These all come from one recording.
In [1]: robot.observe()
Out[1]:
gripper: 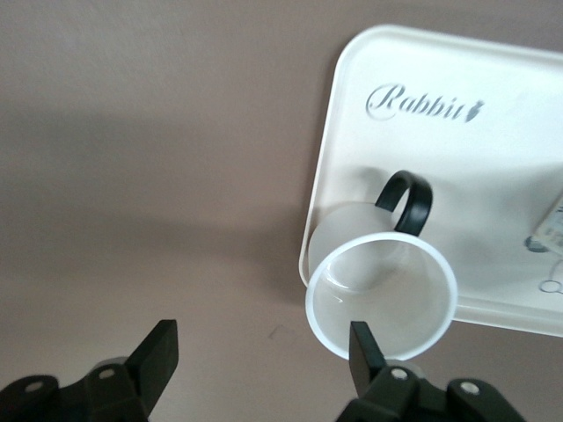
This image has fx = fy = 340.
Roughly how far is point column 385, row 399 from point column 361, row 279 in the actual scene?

I get 8.3 inches.

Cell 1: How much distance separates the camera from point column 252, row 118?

Approximately 10.6 inches.

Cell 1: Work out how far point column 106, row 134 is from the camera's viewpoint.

Approximately 10.9 inches.

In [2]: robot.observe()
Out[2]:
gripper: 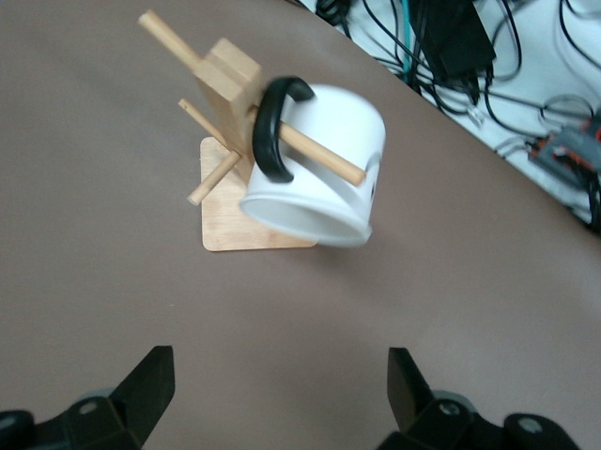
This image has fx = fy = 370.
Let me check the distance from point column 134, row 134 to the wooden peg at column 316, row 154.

My estimate is 16.3 inches.

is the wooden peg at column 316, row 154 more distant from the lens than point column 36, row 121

no

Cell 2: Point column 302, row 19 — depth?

21.1 inches, roughly.

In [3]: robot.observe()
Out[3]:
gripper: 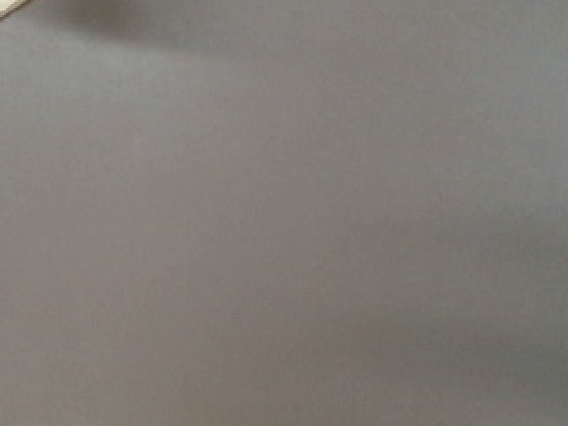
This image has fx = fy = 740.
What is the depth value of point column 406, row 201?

Close to 24.0 inches.

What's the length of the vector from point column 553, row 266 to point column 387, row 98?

roughly 7.5 inches

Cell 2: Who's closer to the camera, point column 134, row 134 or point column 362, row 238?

Point column 362, row 238 is closest.

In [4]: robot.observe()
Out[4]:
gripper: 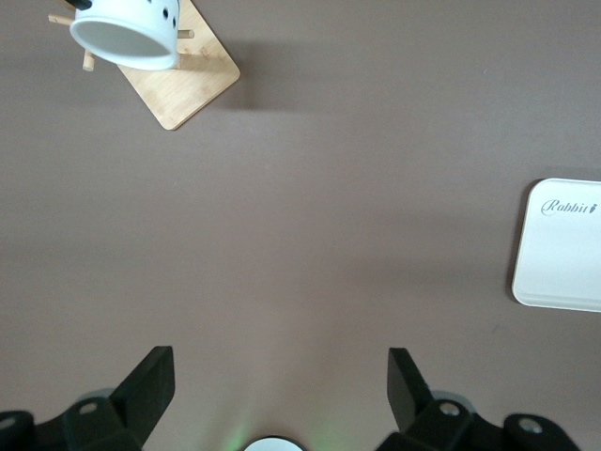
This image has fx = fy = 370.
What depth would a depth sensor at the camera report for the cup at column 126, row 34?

It's 12.7 inches away.

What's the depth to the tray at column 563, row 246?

Estimated at 24.2 inches.

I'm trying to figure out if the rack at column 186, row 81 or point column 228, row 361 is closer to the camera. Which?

Pretty sure it's the rack at column 186, row 81.

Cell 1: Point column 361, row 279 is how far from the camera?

Looks like 11.9 inches.

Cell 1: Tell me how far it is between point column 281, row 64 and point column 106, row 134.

Around 6.0 inches, point to point.

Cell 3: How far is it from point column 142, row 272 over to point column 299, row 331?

approx 5.5 inches

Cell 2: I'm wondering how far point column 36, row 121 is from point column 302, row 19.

That's roughly 16.0 inches.

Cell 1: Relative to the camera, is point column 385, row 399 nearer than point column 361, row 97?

yes

